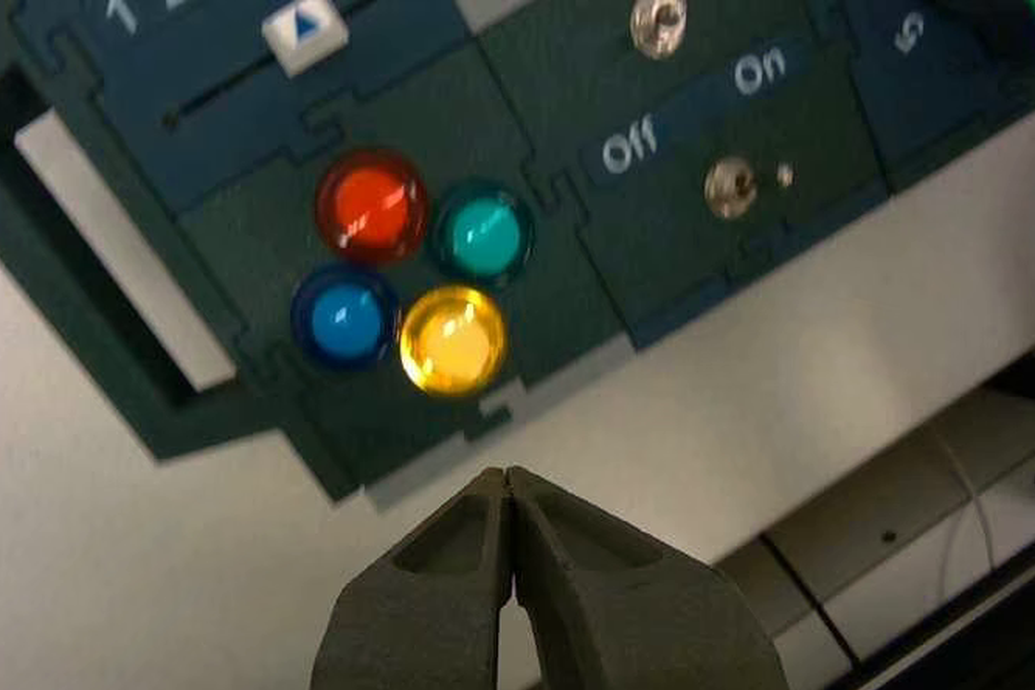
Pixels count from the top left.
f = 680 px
<question>Let me check the distance from the red button near (x=370, y=193) to the green button near (x=484, y=225). Answer in centimeters.</question>
<answer>3.3cm</answer>
<question>The yellow button near (x=452, y=329) width? Answer in centimeters.</question>
<answer>3.2cm</answer>
<question>What's the grasp width for the green button near (x=484, y=225)? Answer in centimeters.</question>
<answer>2.1cm</answer>
<question>Quick one: depth of the yellow button near (x=452, y=329)? Answer in centimeters.</question>
<answer>20.1cm</answer>
<question>What's the depth to the red button near (x=370, y=193)? Answer in centimeters.</question>
<answer>18.6cm</answer>
